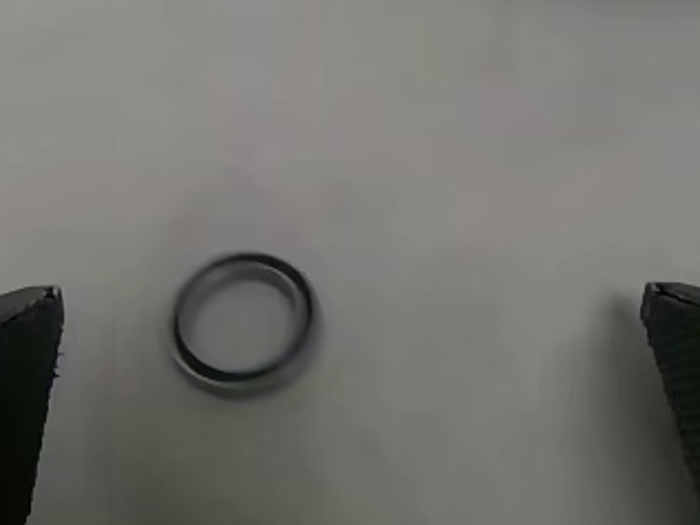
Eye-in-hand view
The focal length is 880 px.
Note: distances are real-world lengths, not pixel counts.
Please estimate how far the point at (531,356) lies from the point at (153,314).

About 4.8 cm.

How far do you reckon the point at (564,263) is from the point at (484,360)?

About 1.7 cm.

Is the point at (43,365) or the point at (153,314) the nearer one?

The point at (43,365).

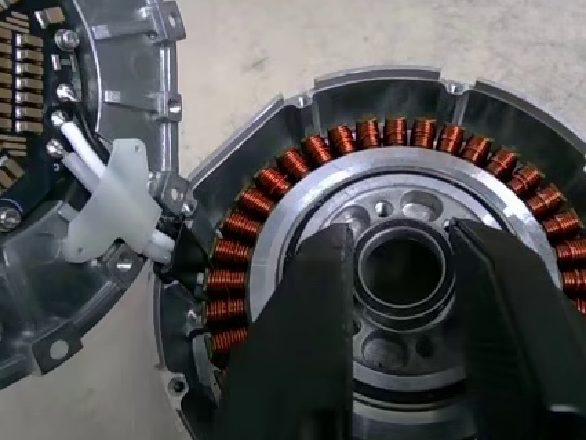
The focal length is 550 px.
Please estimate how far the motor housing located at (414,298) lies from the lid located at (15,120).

About 7.5 cm.

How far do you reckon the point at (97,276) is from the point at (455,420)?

About 6.6 cm.

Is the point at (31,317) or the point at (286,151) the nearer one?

The point at (31,317).

